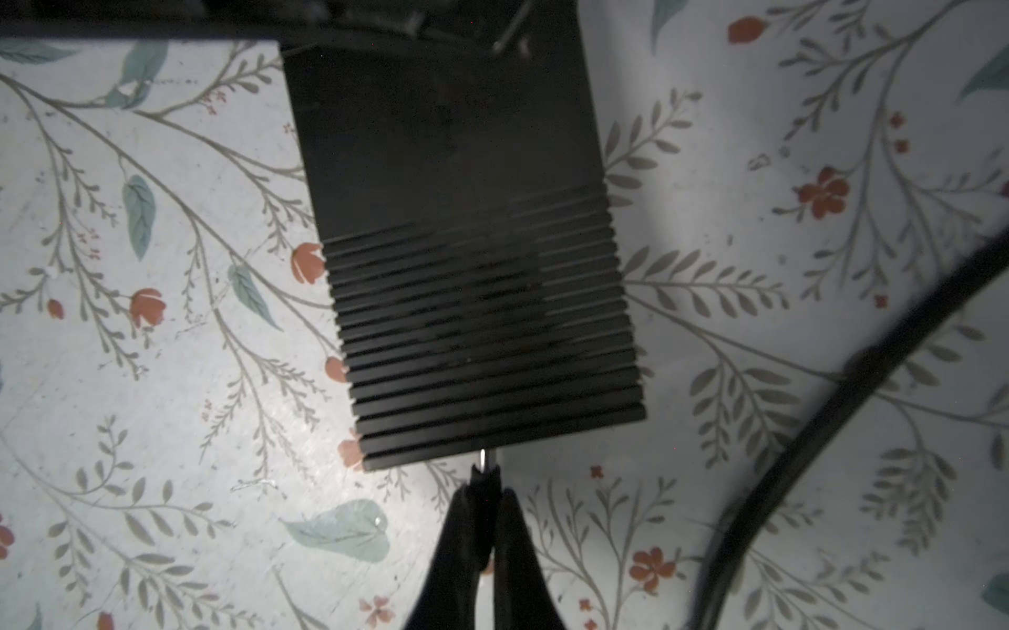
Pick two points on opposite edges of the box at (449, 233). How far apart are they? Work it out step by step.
Physical size ≈ 6.4 cm
Edge pixels: (323, 255), (608, 206)
Size in pixels = sqrt((608 - 323)^2 + (255 - 206)^2) = 289 px
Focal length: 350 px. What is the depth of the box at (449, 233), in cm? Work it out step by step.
Depth = focal length * physical size / size in pixels = 350 * 6.4 / 289 = 7.8 cm
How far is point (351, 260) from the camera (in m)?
0.08
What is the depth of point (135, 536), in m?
0.12
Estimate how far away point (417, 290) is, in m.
0.08
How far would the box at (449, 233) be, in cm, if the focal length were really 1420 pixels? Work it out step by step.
Depth = focal length * physical size / size in pixels = 1420 * 6.4 / 289 = 31.4 cm
